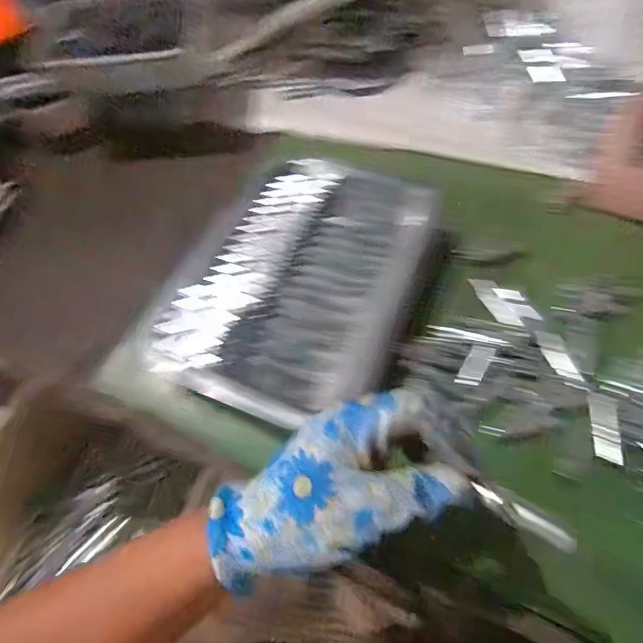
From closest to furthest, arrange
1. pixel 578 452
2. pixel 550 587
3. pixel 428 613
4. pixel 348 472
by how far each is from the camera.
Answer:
pixel 348 472 < pixel 550 587 < pixel 578 452 < pixel 428 613

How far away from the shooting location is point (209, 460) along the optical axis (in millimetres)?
364

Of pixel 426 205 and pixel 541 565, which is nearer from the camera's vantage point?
pixel 541 565

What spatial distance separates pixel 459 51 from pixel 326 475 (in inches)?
21.99

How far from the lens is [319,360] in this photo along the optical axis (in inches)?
14.05

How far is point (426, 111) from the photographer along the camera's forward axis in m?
0.538

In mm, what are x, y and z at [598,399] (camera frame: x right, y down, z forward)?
(210, 59, 330)

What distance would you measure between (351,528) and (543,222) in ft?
1.159

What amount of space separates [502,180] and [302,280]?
0.243m

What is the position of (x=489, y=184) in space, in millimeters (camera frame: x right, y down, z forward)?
(173, -141, 450)

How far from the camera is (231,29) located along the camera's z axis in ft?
1.705

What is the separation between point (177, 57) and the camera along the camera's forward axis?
1.664ft

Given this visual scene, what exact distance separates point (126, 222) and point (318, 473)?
0.493m

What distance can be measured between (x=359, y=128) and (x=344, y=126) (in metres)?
0.018

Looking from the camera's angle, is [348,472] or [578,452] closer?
[348,472]

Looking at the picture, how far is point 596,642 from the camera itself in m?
0.266

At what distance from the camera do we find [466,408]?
336mm

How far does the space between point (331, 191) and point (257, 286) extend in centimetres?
13.1

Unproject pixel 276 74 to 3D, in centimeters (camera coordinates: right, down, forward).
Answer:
(-5.8, -31.2, 55.2)

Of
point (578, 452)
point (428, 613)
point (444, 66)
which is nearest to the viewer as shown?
point (578, 452)

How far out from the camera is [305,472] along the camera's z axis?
0.663 ft

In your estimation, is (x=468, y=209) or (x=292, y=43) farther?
(x=292, y=43)

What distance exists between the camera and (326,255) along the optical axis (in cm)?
40.0
